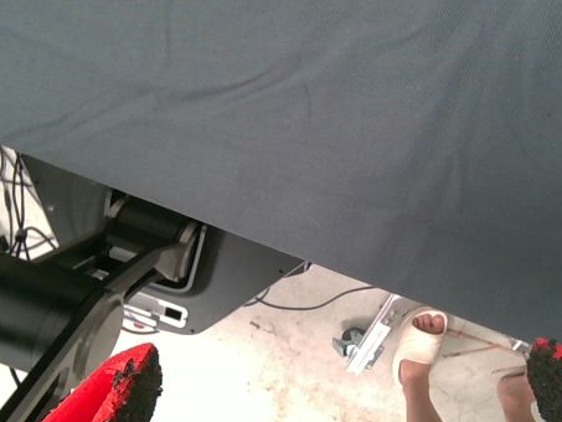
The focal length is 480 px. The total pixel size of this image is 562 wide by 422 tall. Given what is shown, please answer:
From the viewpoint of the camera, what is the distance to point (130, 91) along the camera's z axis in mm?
276

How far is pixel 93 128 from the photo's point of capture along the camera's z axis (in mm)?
289

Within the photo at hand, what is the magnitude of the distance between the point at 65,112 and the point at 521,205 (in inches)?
10.67

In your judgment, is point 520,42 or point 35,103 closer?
point 520,42

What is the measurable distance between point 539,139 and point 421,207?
72 millimetres

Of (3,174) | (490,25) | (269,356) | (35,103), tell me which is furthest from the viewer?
(269,356)

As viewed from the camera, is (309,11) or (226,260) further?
(226,260)

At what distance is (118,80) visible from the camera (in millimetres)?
274

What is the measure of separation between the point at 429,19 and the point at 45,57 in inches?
8.25

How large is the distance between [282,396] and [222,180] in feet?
4.914

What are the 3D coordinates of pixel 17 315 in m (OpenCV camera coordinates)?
(-0.299, 0.120, 0.550)

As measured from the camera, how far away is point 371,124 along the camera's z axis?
0.858 feet

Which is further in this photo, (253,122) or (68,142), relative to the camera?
(68,142)

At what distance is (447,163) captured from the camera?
26.3cm

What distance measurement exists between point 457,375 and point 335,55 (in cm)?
144.1

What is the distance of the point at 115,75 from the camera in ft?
0.896

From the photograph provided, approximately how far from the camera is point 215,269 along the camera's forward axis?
1.041m

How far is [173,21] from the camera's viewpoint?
257 mm

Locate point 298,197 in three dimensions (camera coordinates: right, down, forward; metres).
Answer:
(0.011, -0.008, 0.287)

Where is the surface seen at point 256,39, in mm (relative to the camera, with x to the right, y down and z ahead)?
(-13, -90, 254)

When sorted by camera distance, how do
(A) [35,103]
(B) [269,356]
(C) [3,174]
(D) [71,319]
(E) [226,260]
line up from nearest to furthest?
(A) [35,103] → (D) [71,319] → (E) [226,260] → (C) [3,174] → (B) [269,356]

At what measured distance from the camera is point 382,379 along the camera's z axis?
155.4 cm

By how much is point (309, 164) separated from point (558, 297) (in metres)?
0.176
